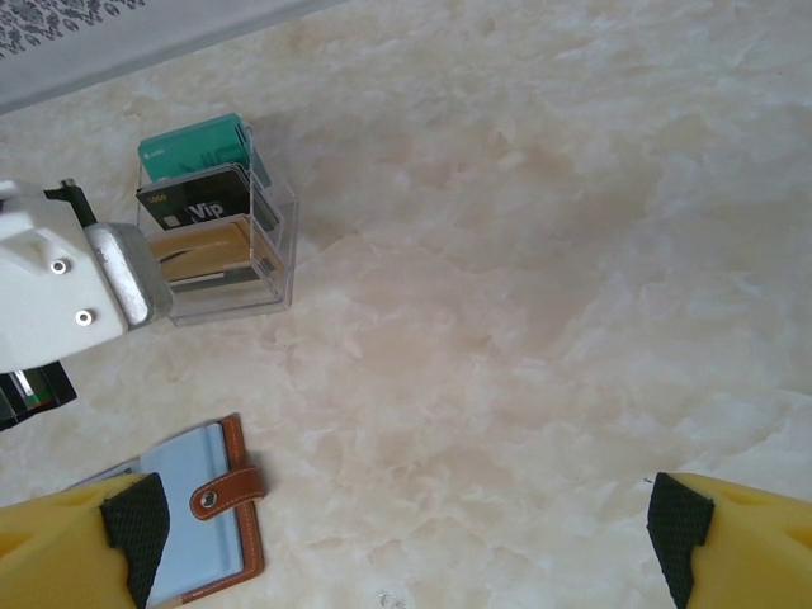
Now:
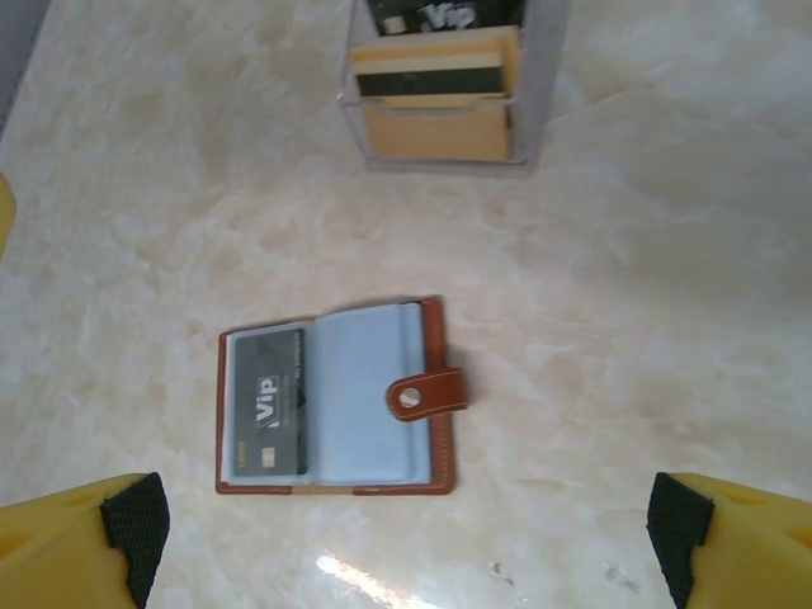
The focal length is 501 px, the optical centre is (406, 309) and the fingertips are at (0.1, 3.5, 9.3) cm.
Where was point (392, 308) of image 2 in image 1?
[198, 431]
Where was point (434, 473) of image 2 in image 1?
[245, 561]
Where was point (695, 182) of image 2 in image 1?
[392, 291]
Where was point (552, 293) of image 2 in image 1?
[314, 391]
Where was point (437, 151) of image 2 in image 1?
[220, 303]
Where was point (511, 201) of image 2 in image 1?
[278, 328]
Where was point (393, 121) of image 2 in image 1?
[186, 287]
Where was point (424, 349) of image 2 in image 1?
[226, 458]
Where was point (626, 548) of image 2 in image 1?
[391, 575]
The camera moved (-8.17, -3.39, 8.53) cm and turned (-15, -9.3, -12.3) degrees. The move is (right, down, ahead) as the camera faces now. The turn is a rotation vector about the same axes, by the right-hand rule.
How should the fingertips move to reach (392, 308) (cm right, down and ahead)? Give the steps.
Same point in image 1: (198, 431)
Lens distortion: small
Without the rotation = (198, 431) rotated by (15, 9.3, 12.3) degrees = (285, 260)
Disparity in x = 285 − 392 = -107 px
Pixels from centre = 285 − 406 = -121 px
Depth = (focal length × move right − pixels from centre × move ahead) ÷ disparity = (501 × (-8.17) − (-121) × 8.53) ÷ (-107) = (-4093.17 − (-1032.13)) ÷ (-107) = -3061.04 ÷ (-107) = 28.6 cm
Right of the camera = (x − centre x) × depth ÷ focal length = (392 − 406) × 28.6 ÷ 501 = -0.8 cm
Down from the camera = (y − centre y) × depth ÷ focal length = (308 − 309) × 28.6 ÷ 501 = -0.1 cm
Offset = (right, down, depth) − fingertips = (-0.8, -0.1, 28.6) − (0.1, 3.5, 9.3) = (-0.9, -3.6, 19.3) cm
Between the fingers? no
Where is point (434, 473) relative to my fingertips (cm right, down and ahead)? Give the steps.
Same point in image 1: (245, 561)
Lens distortion: small
Without the rotation = (245, 561) rotated by (15, 9.3, 12.3) degrees = (309, 381)
Disparity in x = 309 − 434 = -125 px
Pixels from centre = 309 − 406 = -97 px
Depth = (focal length × move right − pixels from centre × move ahead) ÷ disparity = (501 × (-8.17) − (-97) × 8.53) ÷ (-125) = (-4093.17 − (-827.41)) ÷ (-125) = -3265.76 ÷ (-125) = 26.1 cm
Right of the camera = (x − centre x) × depth ÷ focal length = (434 − 406) × 26.1 ÷ 501 = 1.5 cm
Down from the camera = (y − centre y) × depth ÷ focal length = (473 − 309) × 26.1 ÷ 501 = 8.5 cm
Offset = (right, down, depth) − fingertips = (1.5, 8.5, 26.1) − (0.1, 3.5, 9.3) = (1.4, 5.0, 16.8) cm
Between the fingers? no
